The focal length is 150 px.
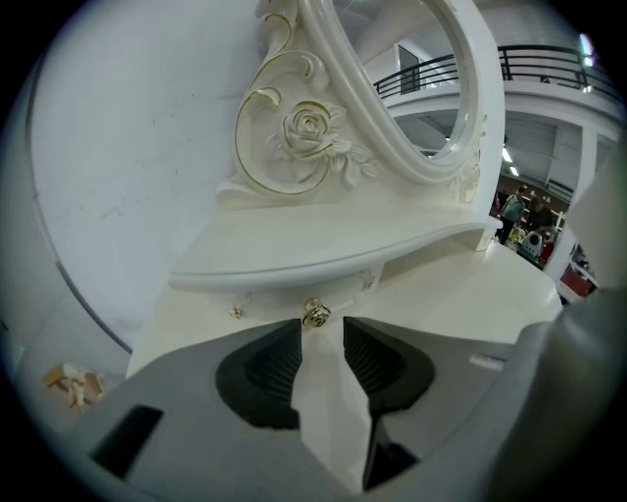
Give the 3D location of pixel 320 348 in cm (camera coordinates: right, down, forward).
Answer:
(0.5, 10.0, 13.5)

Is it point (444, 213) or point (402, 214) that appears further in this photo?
point (444, 213)

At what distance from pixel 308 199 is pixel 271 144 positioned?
3.51 inches

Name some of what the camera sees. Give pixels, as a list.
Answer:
- raised shelf (323, 250)
- small drawer (278, 297)
- gold knob (315, 316)

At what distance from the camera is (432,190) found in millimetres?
279

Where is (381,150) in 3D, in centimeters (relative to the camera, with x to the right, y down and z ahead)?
(10.4, -15.9, 19.8)

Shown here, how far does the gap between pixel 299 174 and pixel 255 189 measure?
6.3cm

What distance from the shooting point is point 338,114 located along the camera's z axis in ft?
0.518

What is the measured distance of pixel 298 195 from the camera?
20.4cm

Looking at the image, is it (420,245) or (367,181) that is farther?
(367,181)

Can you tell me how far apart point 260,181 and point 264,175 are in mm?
10

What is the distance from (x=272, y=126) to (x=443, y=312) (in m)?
0.340

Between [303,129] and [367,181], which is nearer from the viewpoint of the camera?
[303,129]

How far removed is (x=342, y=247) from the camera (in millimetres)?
127

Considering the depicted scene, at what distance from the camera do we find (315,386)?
4.09 inches

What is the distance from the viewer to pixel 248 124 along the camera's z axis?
0.137 m

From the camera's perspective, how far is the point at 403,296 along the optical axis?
0.196 metres

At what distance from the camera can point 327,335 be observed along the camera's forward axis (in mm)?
147
